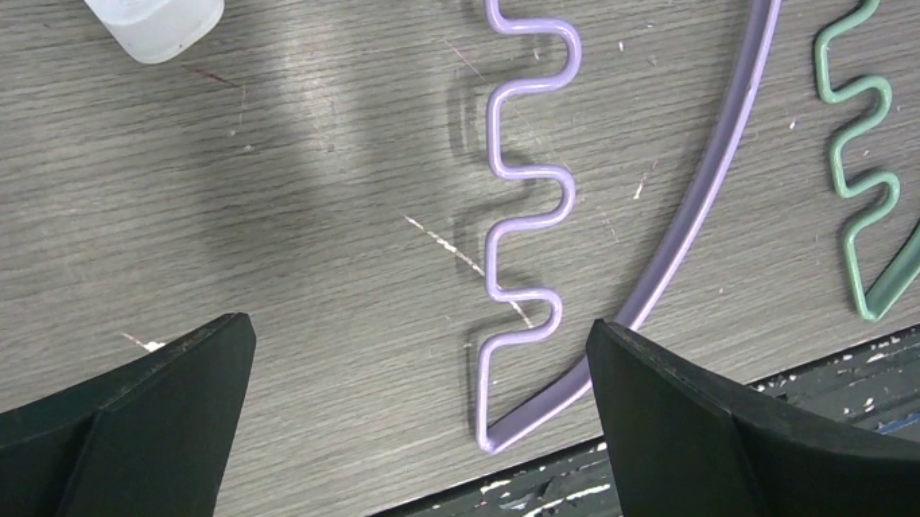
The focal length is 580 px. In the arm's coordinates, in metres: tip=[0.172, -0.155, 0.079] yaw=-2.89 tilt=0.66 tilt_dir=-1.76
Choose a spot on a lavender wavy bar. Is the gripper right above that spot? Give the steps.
Lavender wavy bar: pixel (567, 389)
Spot straight below the gripper: (360, 262)
Offset right in the image ≈ 0.090 m
Offset up in the image ≈ -0.064 m
Image right, in the arm's axes = (cos(yaw), sin(yaw)) = (cos(-2.89), sin(-2.89)) = (-0.969, -0.249)
Image up, in the arm's axes = (-sin(yaw), cos(yaw)) = (0.249, -0.969)
Move = offset right × image right + offset up × image up = 0.090 × (-0.969, -0.249) + (-0.064) × (0.249, -0.969) = (-0.103, 0.040) m
New position = tip + move = (0.172, -0.155) + (-0.103, 0.040) = (0.069, -0.115) m
Length of the move = √((-0.103)² + 0.040²) = 0.110 m
Lined up (within 0.02 m)? 0.110 ≥ 0.02, so no
